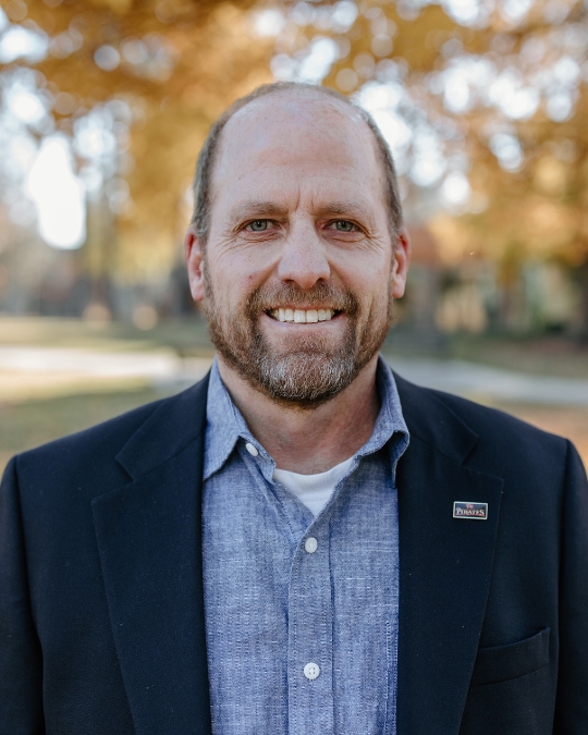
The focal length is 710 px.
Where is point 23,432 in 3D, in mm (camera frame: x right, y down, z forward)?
(-3180, 768, 8312)

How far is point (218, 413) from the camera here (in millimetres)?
2098

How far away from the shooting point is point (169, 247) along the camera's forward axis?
1298 inches

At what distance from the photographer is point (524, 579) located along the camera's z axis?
6.25ft

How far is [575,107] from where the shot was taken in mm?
9516

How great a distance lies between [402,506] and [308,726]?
1.96 feet

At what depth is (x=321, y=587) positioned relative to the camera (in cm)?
178

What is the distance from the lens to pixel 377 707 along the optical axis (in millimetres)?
1761

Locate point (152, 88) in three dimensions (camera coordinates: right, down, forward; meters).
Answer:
(-1.21, -2.39, 6.07)

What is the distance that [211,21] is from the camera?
5531 mm

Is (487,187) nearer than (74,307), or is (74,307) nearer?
(487,187)

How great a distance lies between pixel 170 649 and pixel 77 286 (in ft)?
197

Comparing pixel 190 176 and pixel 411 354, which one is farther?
pixel 411 354

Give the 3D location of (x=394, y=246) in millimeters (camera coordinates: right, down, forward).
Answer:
(315, -378, 2211)

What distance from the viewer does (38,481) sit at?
1.99 metres

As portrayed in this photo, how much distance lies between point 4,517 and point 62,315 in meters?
61.1

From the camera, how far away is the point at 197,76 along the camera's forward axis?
6.15 m

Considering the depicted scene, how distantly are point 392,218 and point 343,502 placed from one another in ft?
2.91

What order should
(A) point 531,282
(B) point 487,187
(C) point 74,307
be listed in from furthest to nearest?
(C) point 74,307 > (A) point 531,282 > (B) point 487,187

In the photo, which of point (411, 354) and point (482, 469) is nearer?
point (482, 469)

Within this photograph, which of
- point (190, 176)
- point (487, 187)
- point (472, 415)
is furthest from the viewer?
point (487, 187)

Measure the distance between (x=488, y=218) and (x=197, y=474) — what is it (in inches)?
611

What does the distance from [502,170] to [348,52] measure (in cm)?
516
